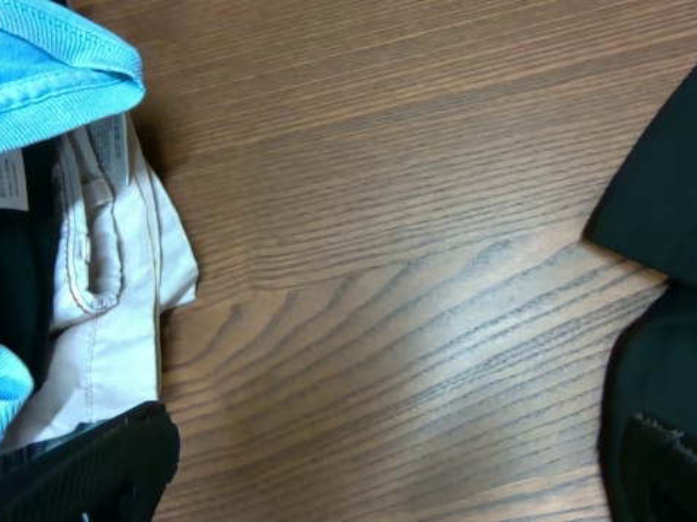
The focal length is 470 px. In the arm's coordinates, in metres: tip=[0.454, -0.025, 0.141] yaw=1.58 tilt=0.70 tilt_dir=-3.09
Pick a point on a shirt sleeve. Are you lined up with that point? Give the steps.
Shirt sleeve: at (690, 184)
Spot straight below the gripper: (404, 398)
Gap right in the picture ≈ 0.154 m
Gap up in the picture ≈ 0.113 m
Picture right, in the arm's axes = (cos(yaw), sin(yaw)) = (cos(1.58), sin(1.58)) = (-0.009, 1.000)
Picture up, in the arm's axes = (-sin(yaw), cos(yaw)) = (-1.000, -0.009)
Move = gap right · picture right + gap up · picture up = 0.154 · (-0.009, 1.000) + 0.113 · (-1.000, -0.009) = (-0.114, 0.153) m
Target = tip + move = (0.454, -0.025) + (-0.114, 0.153) = (0.340, 0.128) m
Distance to move = √((-0.114)² + 0.153²) = 0.191 m
Lined up (within 0.02 m)? 0.191 ≥ 0.02, so no
